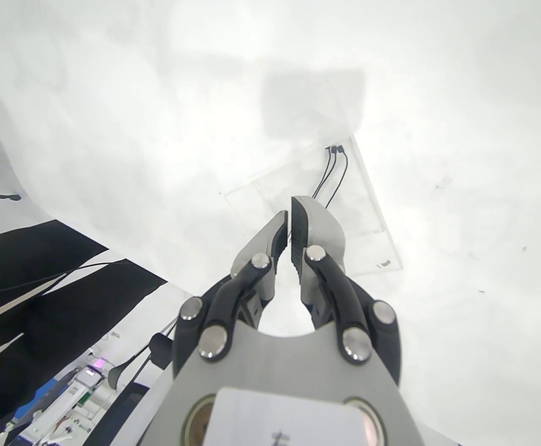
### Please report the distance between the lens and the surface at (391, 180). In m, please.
It's 0.138 m away.

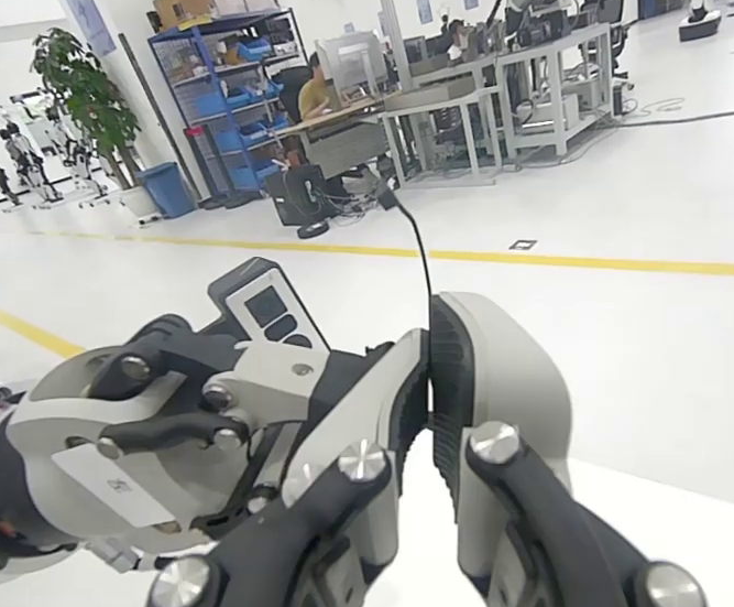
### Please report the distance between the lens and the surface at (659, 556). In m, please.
It's 0.339 m away.

